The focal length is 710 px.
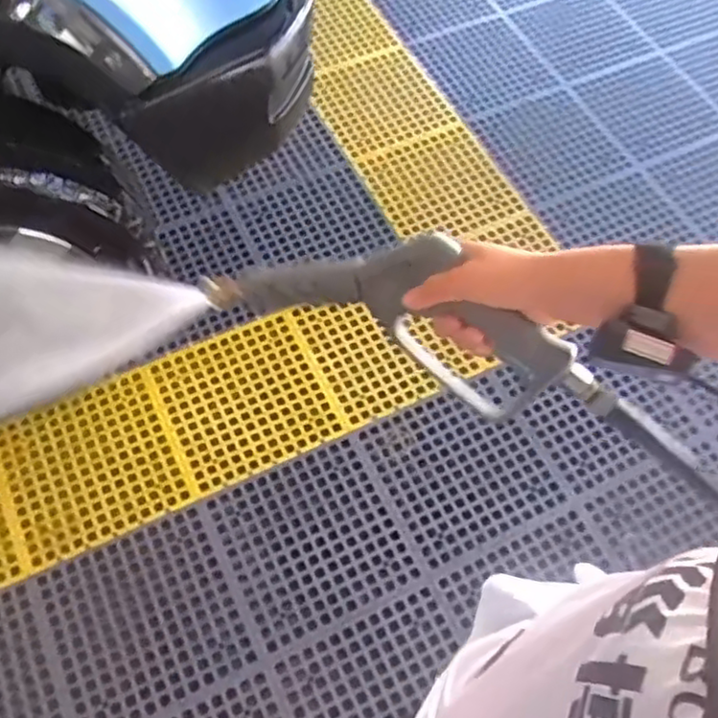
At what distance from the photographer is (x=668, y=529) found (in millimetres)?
559

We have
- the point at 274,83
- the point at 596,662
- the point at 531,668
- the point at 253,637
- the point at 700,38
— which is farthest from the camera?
the point at 700,38

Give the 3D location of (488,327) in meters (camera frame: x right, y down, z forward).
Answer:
(0.107, -0.026, 0.587)

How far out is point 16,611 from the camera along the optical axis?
152.5 centimetres

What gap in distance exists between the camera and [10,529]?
1605 millimetres

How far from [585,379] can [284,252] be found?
1.49 meters

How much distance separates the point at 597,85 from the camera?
2.22 metres

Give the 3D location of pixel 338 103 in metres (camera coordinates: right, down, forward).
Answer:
(-0.061, -0.778, 2.171)

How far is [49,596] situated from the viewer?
60.70 inches

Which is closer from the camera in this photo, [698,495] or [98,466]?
[698,495]

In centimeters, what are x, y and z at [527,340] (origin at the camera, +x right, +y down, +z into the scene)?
(13.9, -1.5, 58.5)

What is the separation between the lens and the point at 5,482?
1.67m

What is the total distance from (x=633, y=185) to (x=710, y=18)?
731 millimetres

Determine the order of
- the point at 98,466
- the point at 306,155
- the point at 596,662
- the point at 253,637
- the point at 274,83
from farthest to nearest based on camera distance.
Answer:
the point at 306,155, the point at 98,466, the point at 253,637, the point at 274,83, the point at 596,662

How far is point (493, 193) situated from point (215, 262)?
2.662 ft

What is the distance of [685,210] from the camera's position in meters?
2.04

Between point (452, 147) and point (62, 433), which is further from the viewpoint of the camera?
point (452, 147)

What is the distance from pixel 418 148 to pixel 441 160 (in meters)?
0.08

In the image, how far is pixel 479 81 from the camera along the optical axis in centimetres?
224.9

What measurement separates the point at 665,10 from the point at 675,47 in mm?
174

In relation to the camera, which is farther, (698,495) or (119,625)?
(119,625)

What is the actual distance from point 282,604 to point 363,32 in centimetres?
177.2

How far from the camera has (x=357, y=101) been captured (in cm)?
220.4
